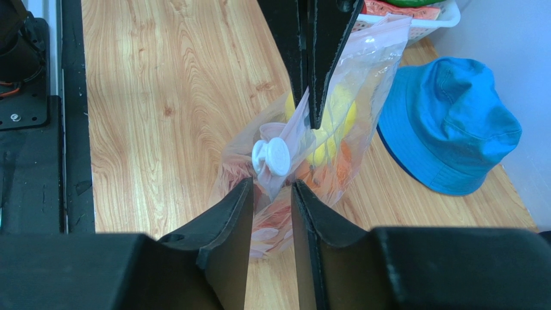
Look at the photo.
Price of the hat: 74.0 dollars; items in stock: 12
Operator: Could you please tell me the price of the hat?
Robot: 74.0 dollars
Operator: What's the range from the camera to the surface at column 185, row 79 (m)?
Robot: 0.474m
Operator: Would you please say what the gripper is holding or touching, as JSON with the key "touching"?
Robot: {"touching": "see-through plastic bag"}
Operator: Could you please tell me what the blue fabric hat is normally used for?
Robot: It is worn on the head, often to shade it from the sun.
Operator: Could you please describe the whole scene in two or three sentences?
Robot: Dark gripper fingers reach in from the bottom and the top around a see-through, pinkish plastic bag on a wood-grain surface. The bag has a white plastic piece on it and holds yellow and orange items. A blue fabric hat lies to the right, and part of a white basket is visible at the top.
